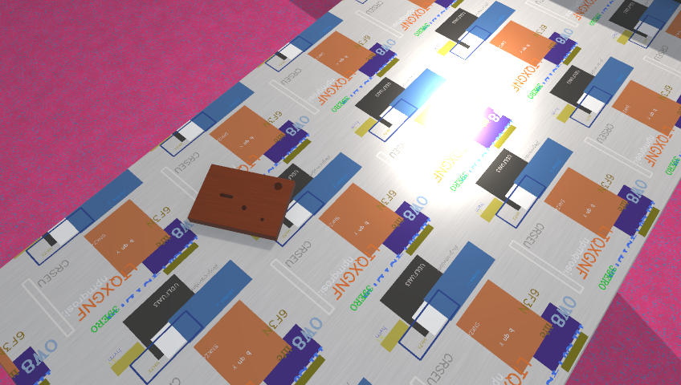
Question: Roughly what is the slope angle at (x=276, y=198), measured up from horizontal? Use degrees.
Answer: Roughly 0°.

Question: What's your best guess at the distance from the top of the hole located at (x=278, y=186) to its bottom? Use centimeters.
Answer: Roughly 0.8 cm.

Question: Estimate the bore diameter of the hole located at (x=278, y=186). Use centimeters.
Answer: Roughly 1.3 cm.

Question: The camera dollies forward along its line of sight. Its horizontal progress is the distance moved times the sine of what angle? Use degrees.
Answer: Roughly 30°.

